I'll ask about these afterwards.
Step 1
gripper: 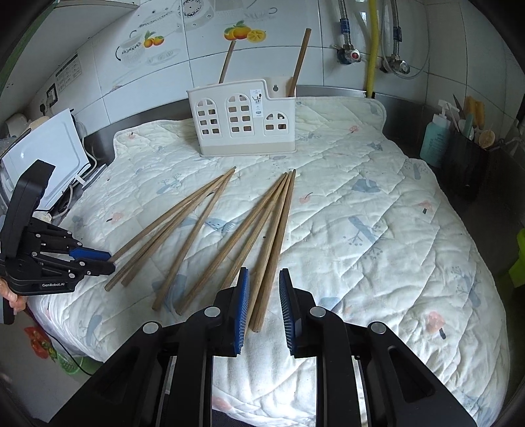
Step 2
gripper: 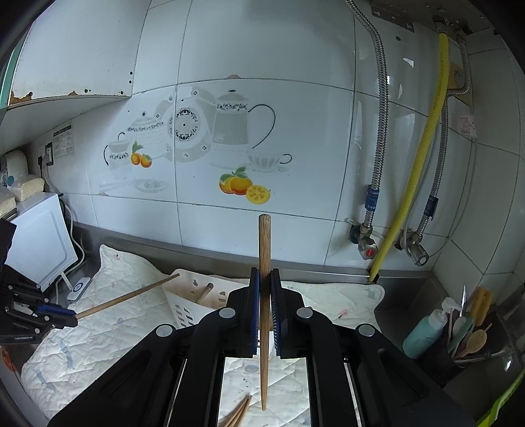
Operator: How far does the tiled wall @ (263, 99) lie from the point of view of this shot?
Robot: 12 inches
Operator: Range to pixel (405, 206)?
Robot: 12 inches
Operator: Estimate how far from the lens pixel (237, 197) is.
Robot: 15 inches
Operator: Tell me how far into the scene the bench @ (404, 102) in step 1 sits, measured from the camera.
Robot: 14 inches
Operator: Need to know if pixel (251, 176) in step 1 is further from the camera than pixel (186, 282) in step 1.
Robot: yes
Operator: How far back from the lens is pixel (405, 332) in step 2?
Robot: 14 inches
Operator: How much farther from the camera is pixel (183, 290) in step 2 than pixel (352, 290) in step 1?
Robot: 7 inches
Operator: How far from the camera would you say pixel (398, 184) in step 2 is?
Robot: 13 inches
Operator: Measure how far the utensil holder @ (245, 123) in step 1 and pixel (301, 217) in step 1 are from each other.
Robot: 8 inches
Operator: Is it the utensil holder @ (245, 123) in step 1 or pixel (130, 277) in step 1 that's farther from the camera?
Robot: the utensil holder @ (245, 123) in step 1
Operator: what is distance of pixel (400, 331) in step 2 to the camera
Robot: 14 inches
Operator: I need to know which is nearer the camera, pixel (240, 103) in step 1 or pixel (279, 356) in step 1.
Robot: pixel (279, 356) in step 1
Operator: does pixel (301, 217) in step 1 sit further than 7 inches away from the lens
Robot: yes
